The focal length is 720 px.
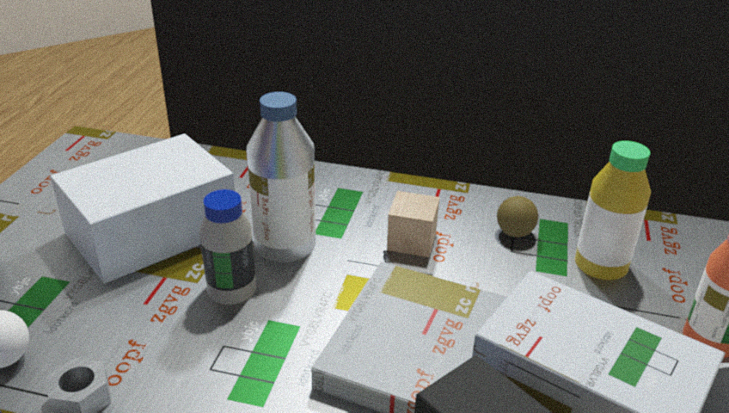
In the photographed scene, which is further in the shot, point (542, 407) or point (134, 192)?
point (134, 192)

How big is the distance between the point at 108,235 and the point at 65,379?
0.135m

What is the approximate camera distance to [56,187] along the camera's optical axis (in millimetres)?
648

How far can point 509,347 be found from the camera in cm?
34.5

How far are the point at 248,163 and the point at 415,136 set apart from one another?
0.453 meters

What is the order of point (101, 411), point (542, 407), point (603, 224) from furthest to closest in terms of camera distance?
point (603, 224) > point (101, 411) > point (542, 407)

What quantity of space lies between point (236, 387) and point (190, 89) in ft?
2.147

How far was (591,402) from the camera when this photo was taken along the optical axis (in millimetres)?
327

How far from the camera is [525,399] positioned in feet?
1.027

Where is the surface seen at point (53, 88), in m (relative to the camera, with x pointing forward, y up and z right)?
(2.537, 0.418, -1.100)

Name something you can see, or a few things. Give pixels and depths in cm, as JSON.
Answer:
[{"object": "ball", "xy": [517, 216], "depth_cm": 67.5}, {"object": "cube", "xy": [413, 224], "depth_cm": 65.4}, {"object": "bottle", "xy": [227, 249], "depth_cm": 57.8}, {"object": "nut", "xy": [75, 379], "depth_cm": 52.6}]

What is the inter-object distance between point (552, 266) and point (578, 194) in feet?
1.274

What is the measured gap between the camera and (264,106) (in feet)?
1.941

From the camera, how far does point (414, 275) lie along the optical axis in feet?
2.016

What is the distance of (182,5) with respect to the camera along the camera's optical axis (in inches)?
39.83

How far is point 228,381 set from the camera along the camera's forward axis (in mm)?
539

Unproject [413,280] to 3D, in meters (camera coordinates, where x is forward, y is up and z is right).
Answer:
(0.610, -0.063, 0.042)

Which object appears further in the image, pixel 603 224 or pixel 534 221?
pixel 534 221
